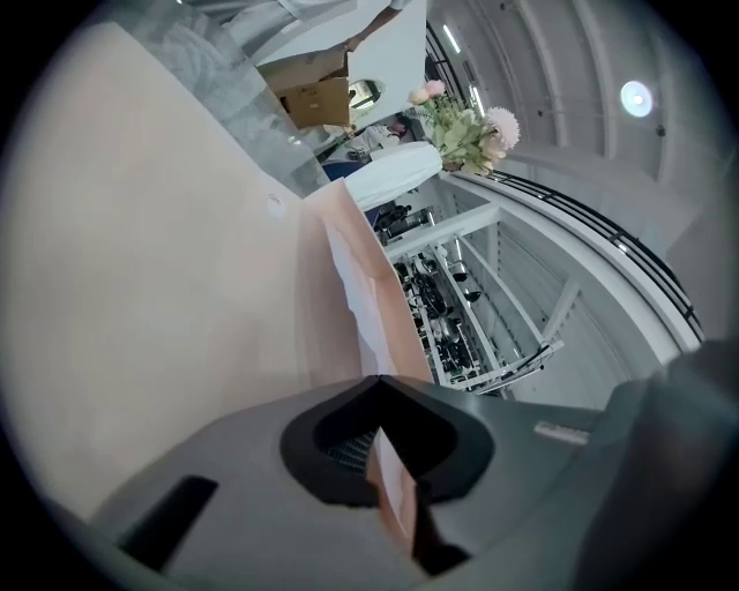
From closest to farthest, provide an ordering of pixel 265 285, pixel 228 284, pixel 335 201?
pixel 228 284 < pixel 265 285 < pixel 335 201

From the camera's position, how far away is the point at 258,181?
0.134m

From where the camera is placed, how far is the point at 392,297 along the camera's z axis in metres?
0.307

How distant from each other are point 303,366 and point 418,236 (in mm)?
2679

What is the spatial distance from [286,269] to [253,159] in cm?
13.4

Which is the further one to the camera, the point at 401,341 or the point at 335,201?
the point at 401,341

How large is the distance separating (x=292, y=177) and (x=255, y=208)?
13.0cm

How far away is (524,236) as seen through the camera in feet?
6.148

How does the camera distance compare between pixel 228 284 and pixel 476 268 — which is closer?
pixel 228 284

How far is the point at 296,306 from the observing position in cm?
13.2

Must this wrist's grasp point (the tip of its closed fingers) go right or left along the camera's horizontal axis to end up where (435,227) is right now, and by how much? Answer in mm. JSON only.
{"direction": "right", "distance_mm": 926}

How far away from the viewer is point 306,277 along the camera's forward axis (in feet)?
0.519

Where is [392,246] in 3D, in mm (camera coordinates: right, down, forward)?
(277, -706, 2670)

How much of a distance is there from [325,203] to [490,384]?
6.058 feet

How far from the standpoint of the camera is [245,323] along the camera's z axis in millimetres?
88

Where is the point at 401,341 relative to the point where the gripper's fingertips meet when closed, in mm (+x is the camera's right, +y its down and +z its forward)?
(35, 26, 164)

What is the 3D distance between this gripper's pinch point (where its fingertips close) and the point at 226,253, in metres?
0.129

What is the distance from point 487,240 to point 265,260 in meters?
3.992

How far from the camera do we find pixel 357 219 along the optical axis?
21.6cm

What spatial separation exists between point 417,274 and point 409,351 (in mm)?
2063

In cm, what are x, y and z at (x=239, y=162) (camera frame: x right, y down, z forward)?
(-12.4, -11.9, 11.5)

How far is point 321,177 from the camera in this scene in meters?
0.350

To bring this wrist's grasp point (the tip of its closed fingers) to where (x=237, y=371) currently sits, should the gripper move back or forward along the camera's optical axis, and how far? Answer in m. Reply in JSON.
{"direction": "back", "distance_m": 0.037}

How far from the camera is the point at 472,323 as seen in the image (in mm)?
1411

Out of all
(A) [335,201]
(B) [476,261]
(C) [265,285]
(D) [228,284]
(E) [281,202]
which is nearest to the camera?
(D) [228,284]

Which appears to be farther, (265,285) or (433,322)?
(433,322)

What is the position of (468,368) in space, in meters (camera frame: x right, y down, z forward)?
(0.781, 0.644, 1.286)
